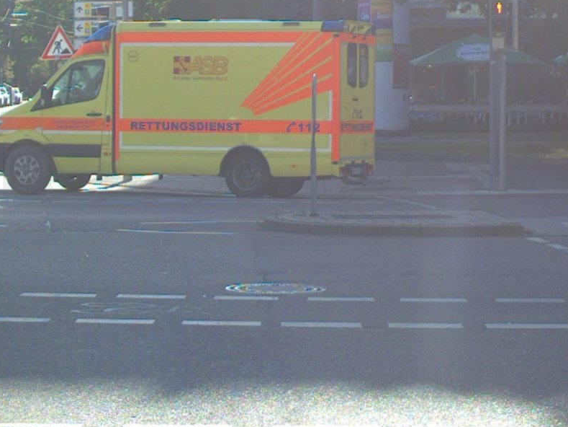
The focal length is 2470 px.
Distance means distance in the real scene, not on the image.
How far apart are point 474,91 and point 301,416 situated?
6567 cm

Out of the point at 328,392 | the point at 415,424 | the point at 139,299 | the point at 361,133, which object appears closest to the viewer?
the point at 415,424

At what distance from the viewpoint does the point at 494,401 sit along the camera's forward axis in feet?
41.6

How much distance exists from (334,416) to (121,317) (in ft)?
16.8

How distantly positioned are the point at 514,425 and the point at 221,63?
26.6m

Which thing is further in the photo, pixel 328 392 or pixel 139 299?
pixel 139 299

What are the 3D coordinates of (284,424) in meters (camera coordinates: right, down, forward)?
(0.00, 0.98, 11.65)

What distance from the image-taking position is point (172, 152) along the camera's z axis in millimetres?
38359

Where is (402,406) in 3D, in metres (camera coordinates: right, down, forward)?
(0.60, 0.97, 12.55)

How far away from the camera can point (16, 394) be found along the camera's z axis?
12.7 metres

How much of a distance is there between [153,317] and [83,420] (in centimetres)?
513

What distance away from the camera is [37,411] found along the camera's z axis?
1213 cm

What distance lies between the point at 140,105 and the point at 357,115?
363 cm

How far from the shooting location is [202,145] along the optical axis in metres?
38.2

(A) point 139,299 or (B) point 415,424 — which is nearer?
(B) point 415,424

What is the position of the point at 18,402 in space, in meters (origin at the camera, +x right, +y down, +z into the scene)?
(-1.33, 0.94, 12.38)

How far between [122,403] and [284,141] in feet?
83.6

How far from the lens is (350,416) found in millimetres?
11935

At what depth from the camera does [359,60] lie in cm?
3742

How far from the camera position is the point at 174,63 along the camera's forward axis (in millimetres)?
38337

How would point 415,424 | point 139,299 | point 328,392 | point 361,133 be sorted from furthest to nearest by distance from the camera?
point 361,133 > point 139,299 > point 328,392 > point 415,424

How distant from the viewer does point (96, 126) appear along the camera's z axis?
38.9 metres

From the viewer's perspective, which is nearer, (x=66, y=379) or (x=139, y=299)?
(x=66, y=379)
